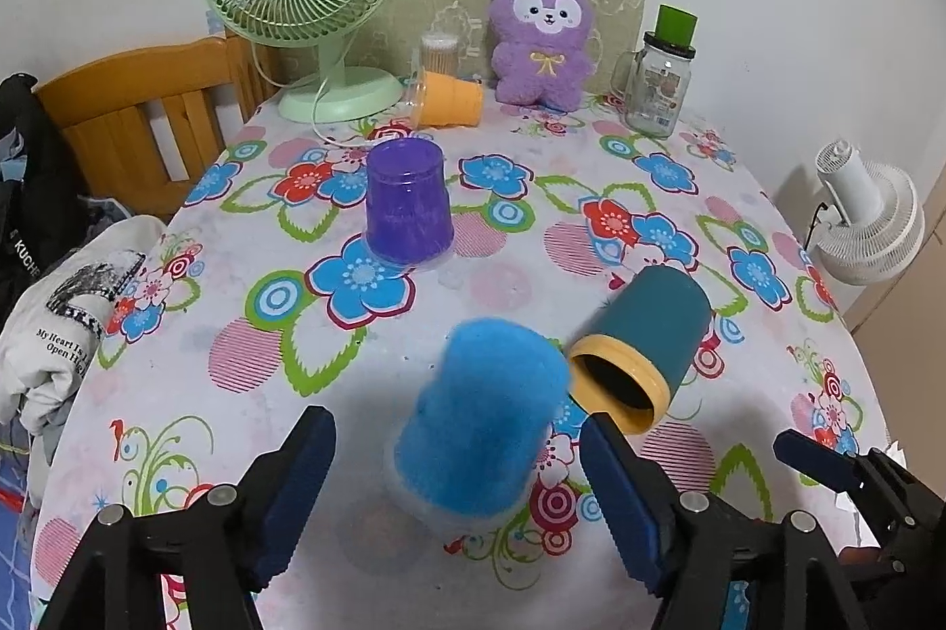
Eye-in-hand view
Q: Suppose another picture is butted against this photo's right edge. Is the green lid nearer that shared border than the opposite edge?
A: yes
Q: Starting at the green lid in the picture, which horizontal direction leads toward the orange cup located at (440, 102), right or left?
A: left
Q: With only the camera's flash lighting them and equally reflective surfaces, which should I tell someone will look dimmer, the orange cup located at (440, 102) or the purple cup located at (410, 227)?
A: the orange cup
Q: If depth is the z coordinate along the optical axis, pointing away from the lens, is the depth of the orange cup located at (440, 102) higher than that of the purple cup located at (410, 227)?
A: yes
